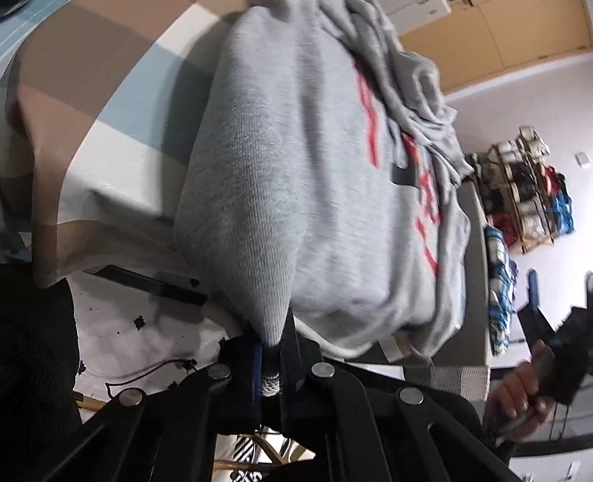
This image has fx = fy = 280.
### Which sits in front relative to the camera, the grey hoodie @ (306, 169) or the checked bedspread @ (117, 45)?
The checked bedspread

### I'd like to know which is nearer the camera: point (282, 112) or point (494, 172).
Point (282, 112)

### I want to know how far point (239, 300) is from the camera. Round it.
11 cm

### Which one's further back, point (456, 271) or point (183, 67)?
Point (456, 271)

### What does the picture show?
A black gripper holds part of a grey garment with red markings beside a checked cover, with a loaded rack in the background and a hand holding a dark device at the right.

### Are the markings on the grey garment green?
No, the markings on the grey garment are red.

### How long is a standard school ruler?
About 30 centimetres

